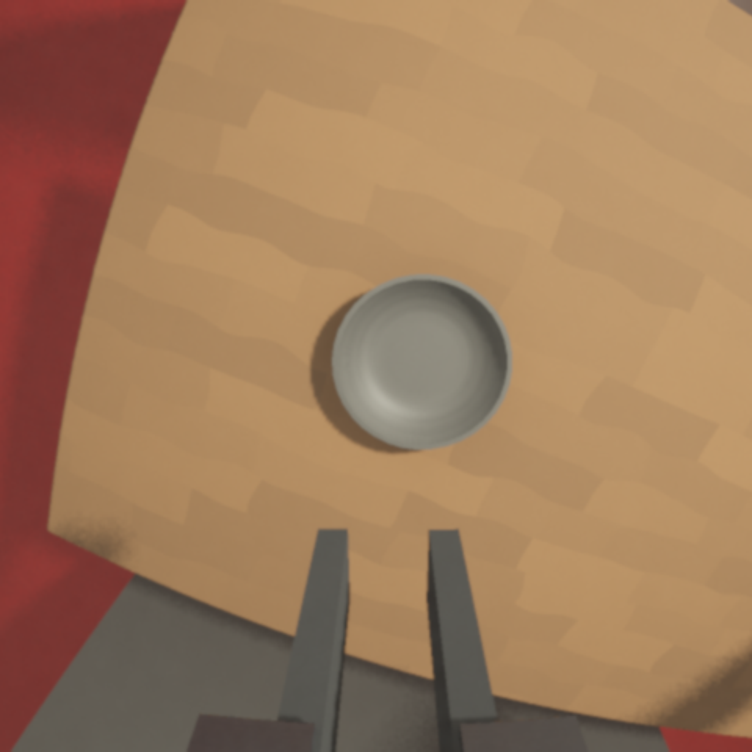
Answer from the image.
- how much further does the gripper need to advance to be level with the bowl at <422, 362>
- 228 millimetres in the pointing direction.
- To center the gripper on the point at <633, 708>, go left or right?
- Right.
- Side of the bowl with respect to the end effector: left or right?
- The bowl? right.
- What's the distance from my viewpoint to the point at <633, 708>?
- 436 millimetres, roughly.
